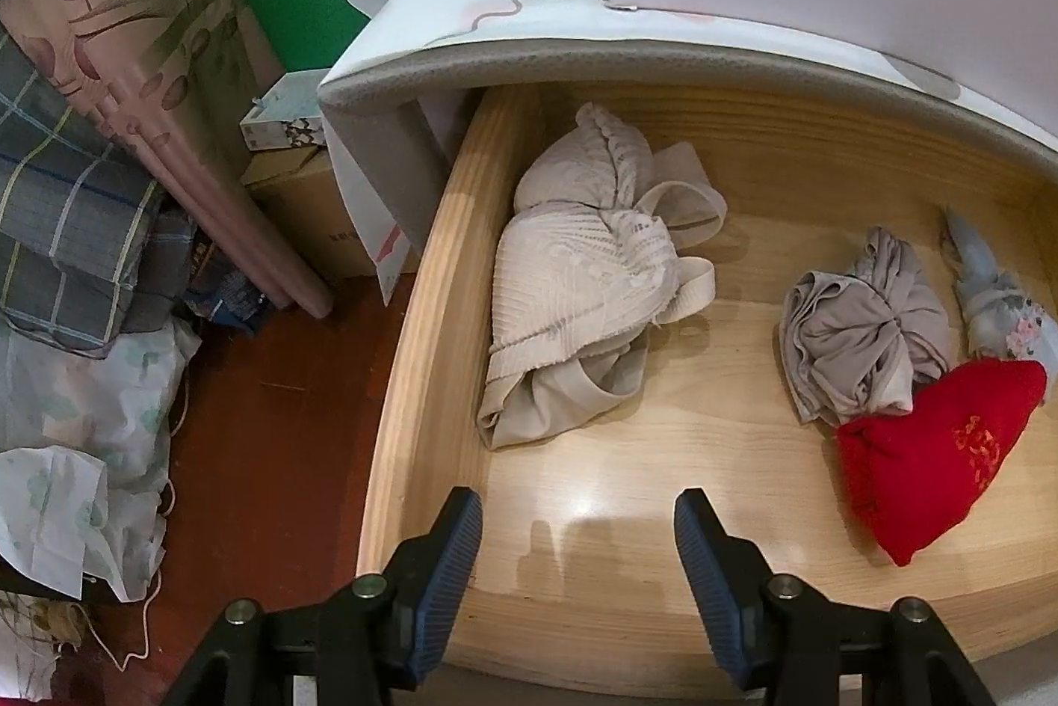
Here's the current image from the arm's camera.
**What is the depth value of the beige ribbed garment at 589,267 in inches?**
6.7 inches

**What is the depth value of the red garment at 917,470 in inches?**
5.5 inches

**What is the depth value of the wooden drawer in inches?**
7.3 inches

**Quick check: width of the beige ribbed garment at 589,267 in inches?**
3.5 inches

